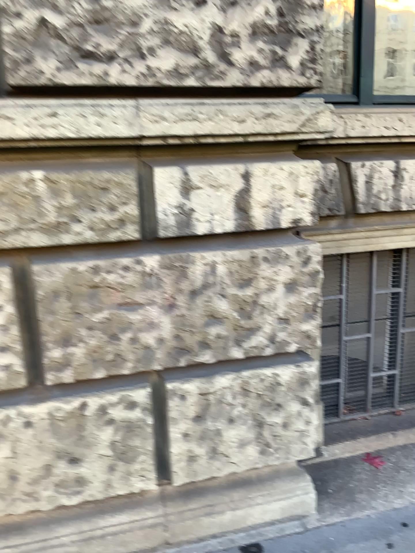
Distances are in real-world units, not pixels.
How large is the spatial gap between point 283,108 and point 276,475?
1.53 metres

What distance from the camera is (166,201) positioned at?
5.36 feet

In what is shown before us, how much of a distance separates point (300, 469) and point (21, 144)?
186 cm

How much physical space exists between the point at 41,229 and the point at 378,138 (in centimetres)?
150

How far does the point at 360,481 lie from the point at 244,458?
2.37 ft

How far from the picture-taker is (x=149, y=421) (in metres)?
1.79

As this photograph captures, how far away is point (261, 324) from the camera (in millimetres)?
1822

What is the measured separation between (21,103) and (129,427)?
1.21 meters

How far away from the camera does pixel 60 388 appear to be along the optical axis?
67.8 inches

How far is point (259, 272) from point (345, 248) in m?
0.72

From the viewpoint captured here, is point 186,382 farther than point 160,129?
Yes

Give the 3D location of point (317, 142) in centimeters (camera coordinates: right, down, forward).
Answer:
(49, -56, 202)

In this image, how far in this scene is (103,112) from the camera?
150 cm

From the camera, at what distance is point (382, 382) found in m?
2.65

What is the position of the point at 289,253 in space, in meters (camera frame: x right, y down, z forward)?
(0.32, -0.07, 1.78)

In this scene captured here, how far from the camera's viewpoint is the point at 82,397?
1704 millimetres

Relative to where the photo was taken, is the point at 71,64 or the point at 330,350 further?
the point at 330,350

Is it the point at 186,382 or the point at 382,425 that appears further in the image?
the point at 382,425

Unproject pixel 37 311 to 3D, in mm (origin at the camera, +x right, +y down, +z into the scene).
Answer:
(-595, 143, 1611)

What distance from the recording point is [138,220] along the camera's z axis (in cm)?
167

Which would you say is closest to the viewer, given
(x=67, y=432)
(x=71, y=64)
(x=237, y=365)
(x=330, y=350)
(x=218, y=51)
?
(x=71, y=64)

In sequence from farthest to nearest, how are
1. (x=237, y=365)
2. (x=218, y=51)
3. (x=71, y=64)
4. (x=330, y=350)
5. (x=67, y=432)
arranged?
1. (x=330, y=350)
2. (x=237, y=365)
3. (x=67, y=432)
4. (x=218, y=51)
5. (x=71, y=64)

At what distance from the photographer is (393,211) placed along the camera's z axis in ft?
7.22
